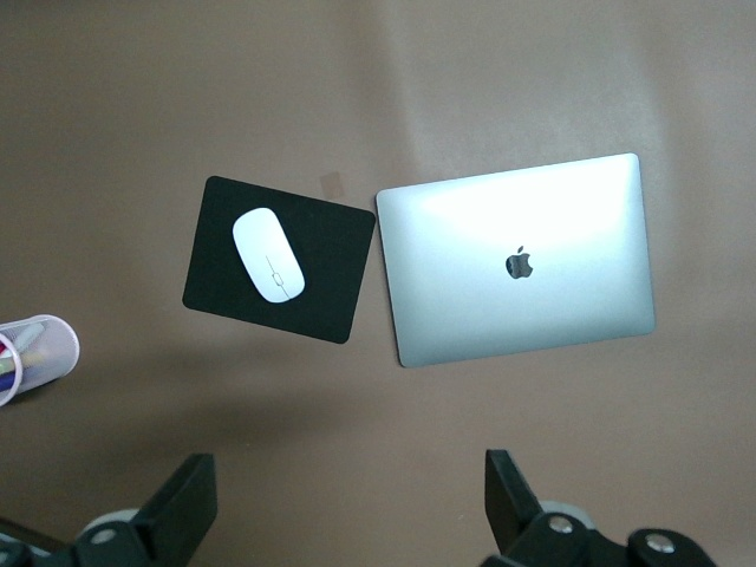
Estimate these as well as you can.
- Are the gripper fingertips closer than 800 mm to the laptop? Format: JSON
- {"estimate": true}
